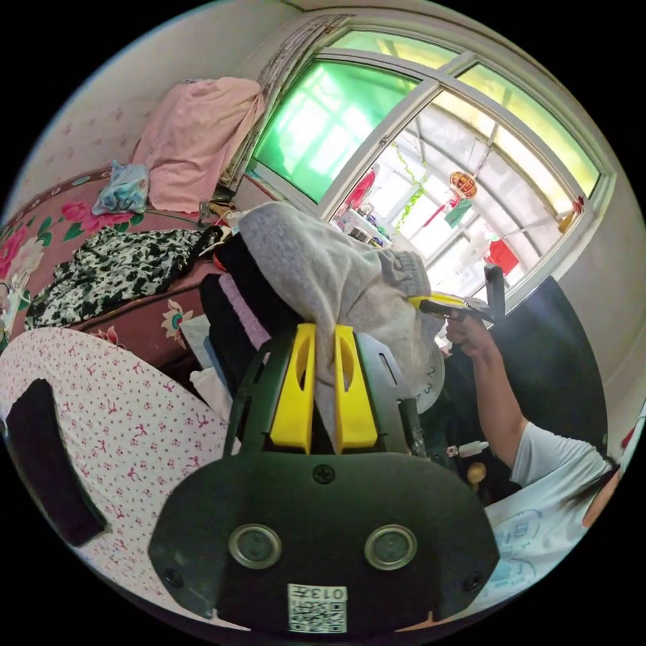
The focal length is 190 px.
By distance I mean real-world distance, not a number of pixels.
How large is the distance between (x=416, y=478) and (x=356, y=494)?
0.062 feet

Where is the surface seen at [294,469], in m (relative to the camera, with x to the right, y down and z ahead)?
(-0.010, 0.042, 0.047)

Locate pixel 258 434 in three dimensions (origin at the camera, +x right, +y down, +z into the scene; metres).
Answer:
(-0.026, 0.040, 0.061)

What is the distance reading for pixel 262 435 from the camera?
61 millimetres

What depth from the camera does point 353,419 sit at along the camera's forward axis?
0.069 metres

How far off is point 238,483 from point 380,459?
44mm

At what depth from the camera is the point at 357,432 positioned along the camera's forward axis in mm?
64

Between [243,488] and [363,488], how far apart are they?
0.035 metres

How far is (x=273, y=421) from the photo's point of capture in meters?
0.067

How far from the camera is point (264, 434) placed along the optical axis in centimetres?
6.2

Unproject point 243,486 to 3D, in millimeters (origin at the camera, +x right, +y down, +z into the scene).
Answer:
(-25, 46, 40)

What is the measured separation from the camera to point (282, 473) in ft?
0.148

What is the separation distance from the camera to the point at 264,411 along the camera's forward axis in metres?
0.070

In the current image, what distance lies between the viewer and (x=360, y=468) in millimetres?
47

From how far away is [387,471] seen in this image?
1.79 inches
